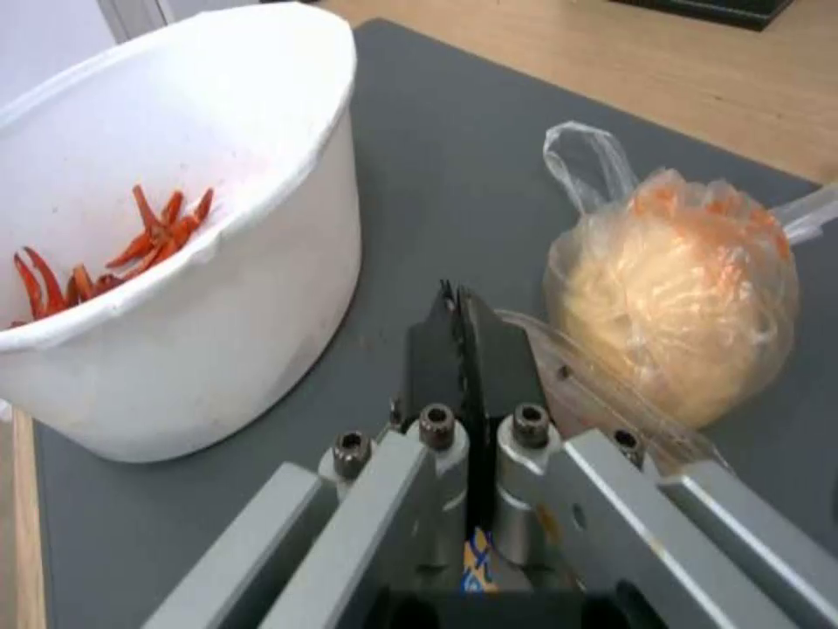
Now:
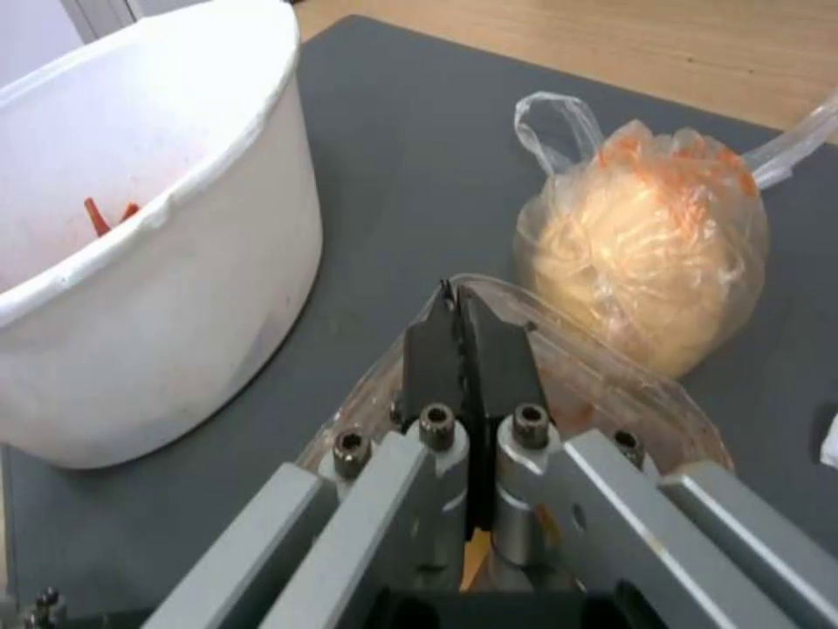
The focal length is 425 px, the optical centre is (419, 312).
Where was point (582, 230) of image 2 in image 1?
[617, 277]
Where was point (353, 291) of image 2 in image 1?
[380, 309]
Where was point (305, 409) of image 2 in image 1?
[334, 426]
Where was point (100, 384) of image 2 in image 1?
[143, 395]
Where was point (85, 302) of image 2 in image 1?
[138, 321]
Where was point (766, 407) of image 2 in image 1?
[790, 463]
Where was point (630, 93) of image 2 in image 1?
[657, 128]
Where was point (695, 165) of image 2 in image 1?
[731, 224]
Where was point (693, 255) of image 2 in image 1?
[727, 314]
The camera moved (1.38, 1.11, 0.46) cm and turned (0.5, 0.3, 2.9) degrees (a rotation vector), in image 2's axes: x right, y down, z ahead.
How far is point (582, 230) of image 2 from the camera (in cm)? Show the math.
Match in image 1: (617, 277)
Lens distortion: small, but non-square pixels can throw off triangulation
Estimated depth ≈ 16.3 cm
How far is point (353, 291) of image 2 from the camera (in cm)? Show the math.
Match in image 1: (380, 309)
Lens distortion: small
Corrected for the turn = (380, 309) rotated by (-0.5, -0.3, -2.9) degrees = (378, 315)
Parallax in x = 378 − 353 = 25 px
Pixels from centre = 378 − 419 = -41 px
Depth = (focal length × move right − pixels from centre × move ahead) / parallax = (425 × 1.38 − (-41) × 0.46) / 25 = (586.5 − (-18.86)) / 25 = 605.36 / 25 = 24.2 cm
